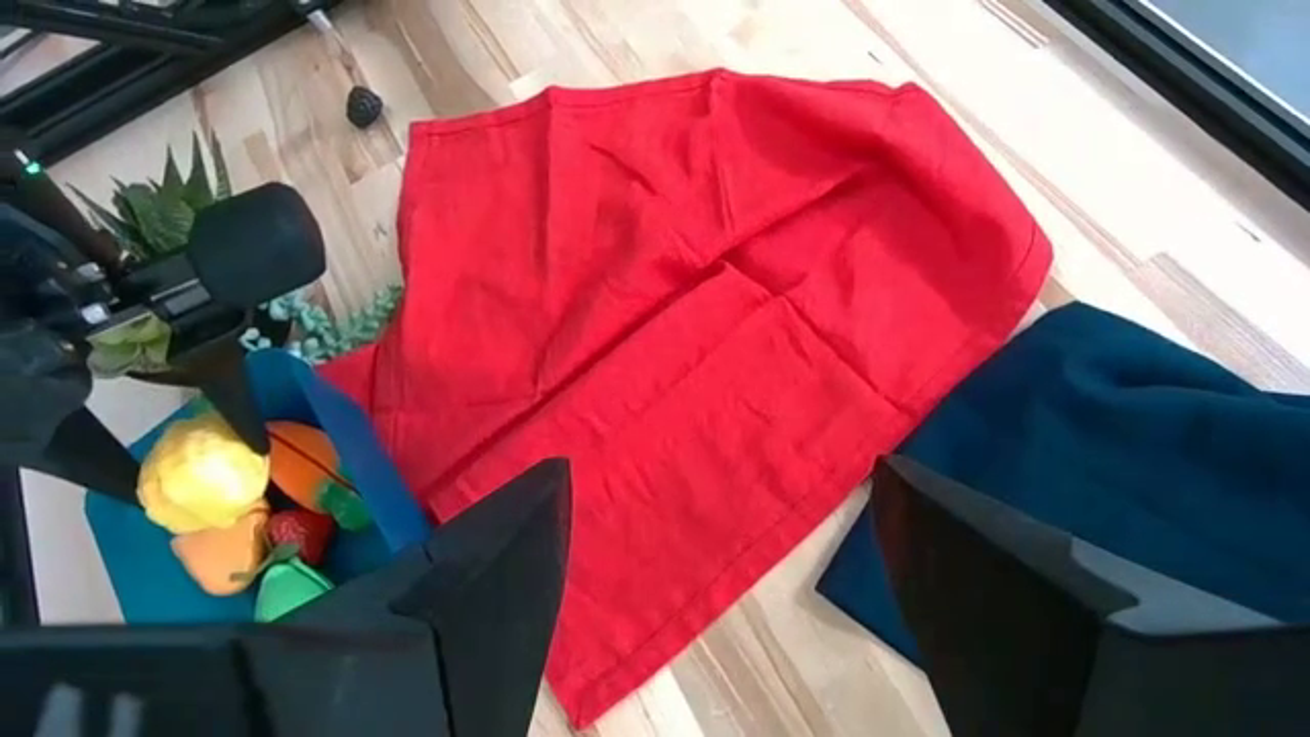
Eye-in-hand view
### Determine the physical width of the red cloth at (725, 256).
I'd say 0.369 metres.

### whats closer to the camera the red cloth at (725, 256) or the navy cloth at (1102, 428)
the navy cloth

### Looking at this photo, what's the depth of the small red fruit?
0.349 metres.

